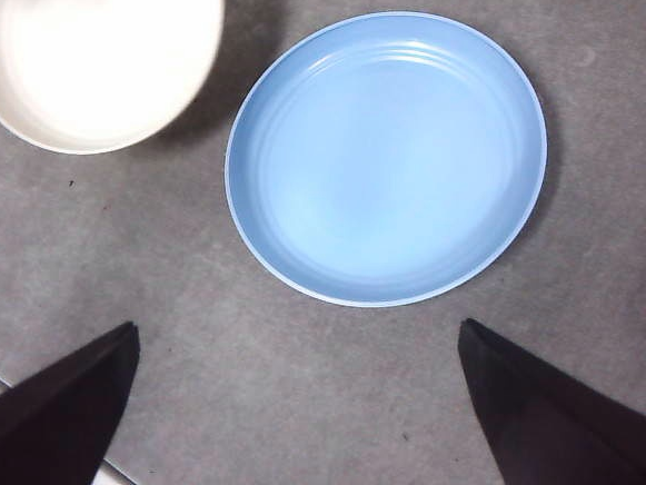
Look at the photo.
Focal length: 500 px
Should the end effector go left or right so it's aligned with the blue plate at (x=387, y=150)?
Right
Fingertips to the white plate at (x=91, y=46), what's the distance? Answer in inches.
14.2 inches
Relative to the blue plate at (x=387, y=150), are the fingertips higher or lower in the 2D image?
Lower
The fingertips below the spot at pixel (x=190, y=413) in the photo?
No
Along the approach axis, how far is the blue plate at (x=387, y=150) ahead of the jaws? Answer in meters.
0.225 meters
